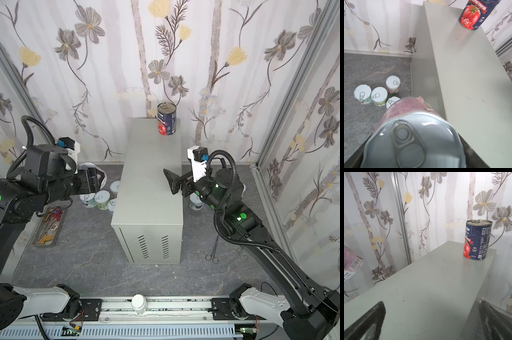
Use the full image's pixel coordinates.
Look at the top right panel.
Depth-wise, of the point at x=461, y=18 and the point at x=457, y=61, the nearer is the point at x=457, y=61.
Seen from the camera, the point at x=387, y=57 lies at a depth of 60 cm.
The distance from the camera to the point at x=454, y=124 comes out to 18 cm.
The z-distance from the camera to the point at x=355, y=136 is 38 cm.
From the viewpoint of this photo, the point at x=345, y=96 is 42 cm away.
The point at x=457, y=61 and the point at x=345, y=96 sit about 53 cm from each other.
Relative to the camera, the point at x=384, y=8 sits at a depth of 42 cm.
